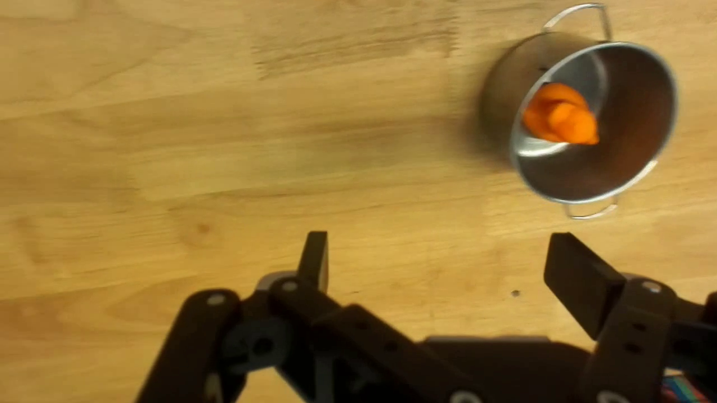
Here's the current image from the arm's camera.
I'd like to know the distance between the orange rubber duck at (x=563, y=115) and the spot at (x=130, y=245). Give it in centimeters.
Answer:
33.7 cm
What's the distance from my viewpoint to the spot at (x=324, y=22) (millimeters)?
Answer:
263 mm
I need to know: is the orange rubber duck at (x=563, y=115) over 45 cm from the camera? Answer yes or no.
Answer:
No
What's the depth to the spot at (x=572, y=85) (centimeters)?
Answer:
28.3 cm
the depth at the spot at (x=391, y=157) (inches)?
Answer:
12.2 in
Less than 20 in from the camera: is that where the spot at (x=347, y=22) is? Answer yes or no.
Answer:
Yes
